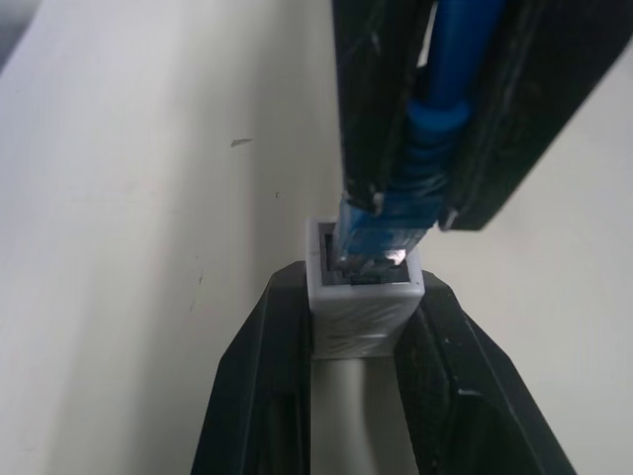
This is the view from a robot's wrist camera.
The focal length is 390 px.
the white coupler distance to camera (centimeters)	7.0
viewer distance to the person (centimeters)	person not visible
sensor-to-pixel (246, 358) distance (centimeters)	6.3
